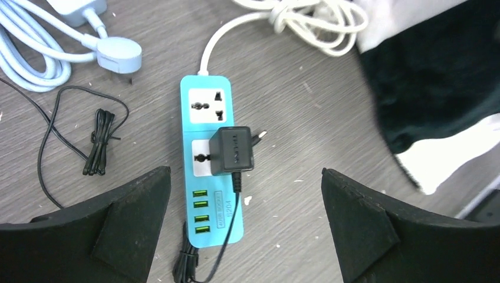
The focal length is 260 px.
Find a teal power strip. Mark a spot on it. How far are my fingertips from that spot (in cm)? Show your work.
Where the fingertips would meet: pixel (245, 173), depth: about 14.9 cm
Teal power strip: pixel (207, 112), depth: about 24.3 cm
Ahead = object depth - fingertip depth = 24.3 - 14.9 = 9.4 cm
Right of the fingertips: about -3.8 cm
Down from the fingertips: about -4.7 cm
Straight-line distance = sqrt(ahead^2 + right^2 + down^2) = sqrt(9.4^2 + (-3.8)^2 + (-4.7)^2) = 11.2 cm
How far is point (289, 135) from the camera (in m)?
0.30
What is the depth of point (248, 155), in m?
0.19
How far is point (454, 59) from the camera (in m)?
0.27
